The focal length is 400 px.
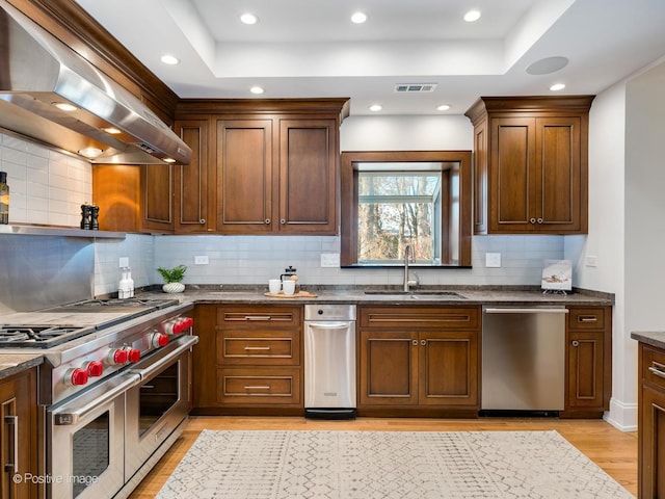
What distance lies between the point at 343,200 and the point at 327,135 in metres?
0.63

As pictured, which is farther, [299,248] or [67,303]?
[299,248]

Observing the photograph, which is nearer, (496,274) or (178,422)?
(178,422)

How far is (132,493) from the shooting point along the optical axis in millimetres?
2180

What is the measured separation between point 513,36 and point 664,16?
821 mm

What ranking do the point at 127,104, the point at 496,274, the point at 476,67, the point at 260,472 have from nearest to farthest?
1. the point at 127,104
2. the point at 260,472
3. the point at 476,67
4. the point at 496,274

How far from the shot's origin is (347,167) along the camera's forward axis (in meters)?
3.72

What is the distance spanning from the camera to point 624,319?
9.71 feet

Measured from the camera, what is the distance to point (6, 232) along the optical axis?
1709 millimetres

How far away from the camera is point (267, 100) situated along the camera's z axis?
132 inches

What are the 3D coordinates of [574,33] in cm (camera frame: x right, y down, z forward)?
(140, -125, 234)

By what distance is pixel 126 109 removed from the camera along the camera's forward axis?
72.6 inches

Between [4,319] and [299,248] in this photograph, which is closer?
[4,319]

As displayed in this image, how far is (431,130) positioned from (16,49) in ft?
10.2

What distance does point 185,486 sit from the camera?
2223mm

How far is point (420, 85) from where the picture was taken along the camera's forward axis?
3061 mm

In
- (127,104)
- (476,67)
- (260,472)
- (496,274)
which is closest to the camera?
(127,104)

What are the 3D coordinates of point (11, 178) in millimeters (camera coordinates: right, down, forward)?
(-1688, -375, 2125)

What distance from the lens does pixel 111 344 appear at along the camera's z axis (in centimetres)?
187

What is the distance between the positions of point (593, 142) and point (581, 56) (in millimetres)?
933

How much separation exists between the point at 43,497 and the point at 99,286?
65.7 inches

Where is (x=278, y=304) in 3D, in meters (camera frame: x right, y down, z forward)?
(-0.41, 0.42, 3.11)

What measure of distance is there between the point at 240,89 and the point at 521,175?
2.39 m
